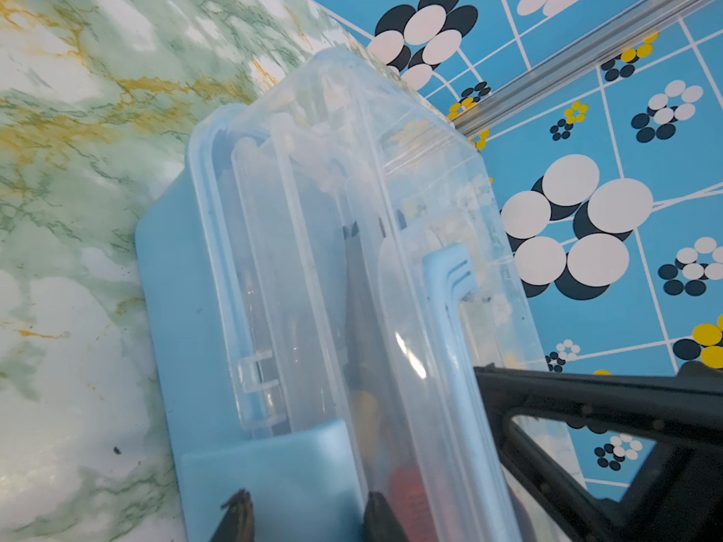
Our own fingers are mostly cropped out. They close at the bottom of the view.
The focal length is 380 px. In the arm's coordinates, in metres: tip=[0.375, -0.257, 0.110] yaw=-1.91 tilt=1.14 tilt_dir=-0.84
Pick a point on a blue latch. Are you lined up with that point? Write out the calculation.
Blue latch: at (298, 467)
Spot straight below the gripper: (304, 514)
Error right in the image ≈ -0.002 m
Error up in the image ≈ 0.010 m
Image right, in the arm's axes = (cos(yaw), sin(yaw)) = (cos(-1.91), sin(-1.91)) = (-0.333, -0.943)
Image up, in the arm's axes = (-sin(yaw), cos(yaw)) = (0.943, -0.333)
Move = error right × image right + error up × image up = -0.002 × (-0.333, -0.943) + 0.010 × (0.943, -0.333) = (0.010, -0.001) m
New position = tip + move = (0.375, -0.257) + (0.010, -0.001) = (0.385, -0.258) m
Length of the move = √(0.010² + (-0.001)²) = 0.010 m
Lined up (within 0.02 m)? 0.010 < 0.02, so yes
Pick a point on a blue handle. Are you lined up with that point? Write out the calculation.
Blue handle: at (454, 308)
Spot straight below the gripper: (304, 514)
Error right in the image ≈ 0.035 m
Error up in the image ≈ 0.052 m
Image right, in the arm's axes = (cos(yaw), sin(yaw)) = (cos(-1.91), sin(-1.91)) = (-0.333, -0.943)
Image up, in the arm's axes = (-sin(yaw), cos(yaw)) = (0.943, -0.333)
Move = error right × image right + error up × image up = 0.035 × (-0.333, -0.943) + 0.052 × (0.943, -0.333) = (0.037, -0.050) m
New position = tip + move = (0.375, -0.257) + (0.037, -0.050) = (0.412, -0.307) m
Length of the move = √(0.037² + (-0.050)²) = 0.062 m
Lined up (within 0.02 m)? 0.062 ≥ 0.02, so no
